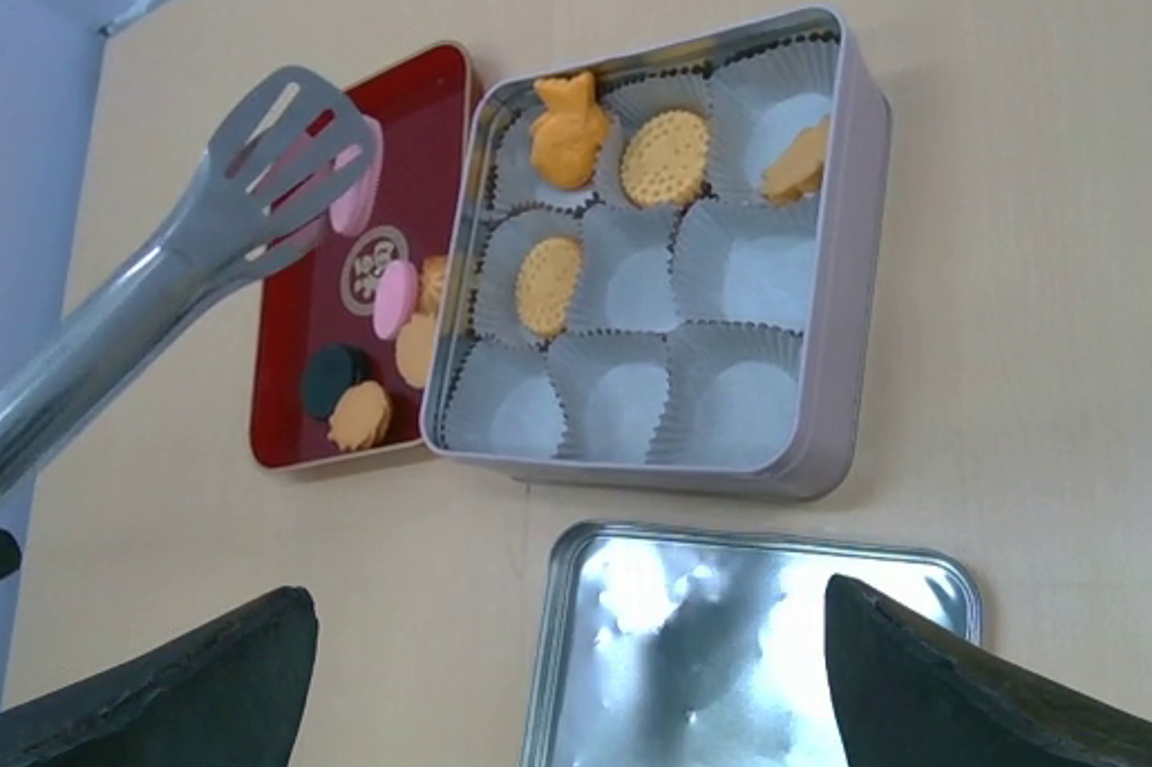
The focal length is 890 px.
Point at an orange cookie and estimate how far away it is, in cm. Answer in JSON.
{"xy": [361, 417], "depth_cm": 47.4}
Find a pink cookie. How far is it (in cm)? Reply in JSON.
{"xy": [397, 294], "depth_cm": 48.0}
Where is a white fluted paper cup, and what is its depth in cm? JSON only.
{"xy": [743, 260], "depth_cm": 37.9}
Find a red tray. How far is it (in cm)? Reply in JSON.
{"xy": [316, 305], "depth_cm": 55.0}
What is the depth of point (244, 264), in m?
0.29
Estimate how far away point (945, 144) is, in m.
0.35
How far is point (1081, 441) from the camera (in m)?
0.30
